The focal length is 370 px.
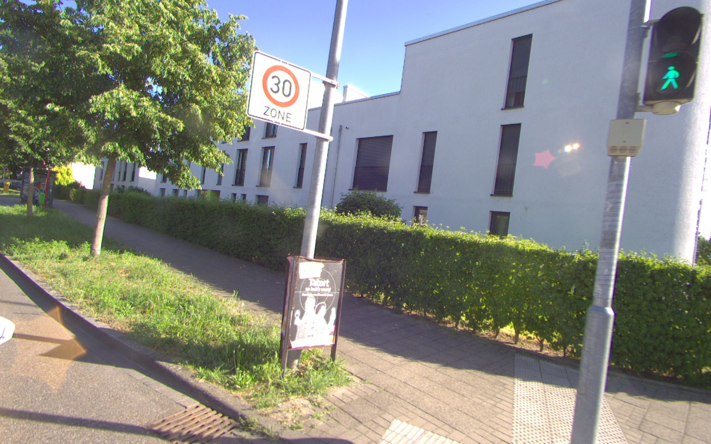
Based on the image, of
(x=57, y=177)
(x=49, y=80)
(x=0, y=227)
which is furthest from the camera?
(x=57, y=177)

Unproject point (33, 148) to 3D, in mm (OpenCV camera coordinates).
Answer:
(-12058, -3012, 13627)

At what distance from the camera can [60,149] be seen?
14483mm

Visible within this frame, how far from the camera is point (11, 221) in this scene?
1309 centimetres

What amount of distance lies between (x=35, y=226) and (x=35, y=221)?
281 centimetres

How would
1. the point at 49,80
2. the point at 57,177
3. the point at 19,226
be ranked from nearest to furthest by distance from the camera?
the point at 49,80 → the point at 19,226 → the point at 57,177

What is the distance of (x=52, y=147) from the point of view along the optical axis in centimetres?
1424

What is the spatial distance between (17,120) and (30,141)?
1.07 metres

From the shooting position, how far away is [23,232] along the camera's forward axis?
33.9 ft

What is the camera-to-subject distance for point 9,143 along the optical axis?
44.5 feet

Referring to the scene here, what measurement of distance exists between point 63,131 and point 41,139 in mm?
875

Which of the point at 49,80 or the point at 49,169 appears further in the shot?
the point at 49,169

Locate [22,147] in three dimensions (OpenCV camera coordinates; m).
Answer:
(-12.68, -3.07, 13.84)

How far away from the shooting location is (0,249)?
864 centimetres

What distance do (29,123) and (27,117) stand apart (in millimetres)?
1504

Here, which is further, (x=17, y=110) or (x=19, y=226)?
(x=17, y=110)

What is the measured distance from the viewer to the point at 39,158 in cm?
1426

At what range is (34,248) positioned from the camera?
8.08 metres

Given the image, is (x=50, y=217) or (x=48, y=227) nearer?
(x=48, y=227)

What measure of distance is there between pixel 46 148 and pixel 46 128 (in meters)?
1.56

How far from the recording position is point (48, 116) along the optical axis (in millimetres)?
13656

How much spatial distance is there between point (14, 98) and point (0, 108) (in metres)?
0.59

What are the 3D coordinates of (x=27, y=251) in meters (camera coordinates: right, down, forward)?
(-6.03, 0.35, 6.69)
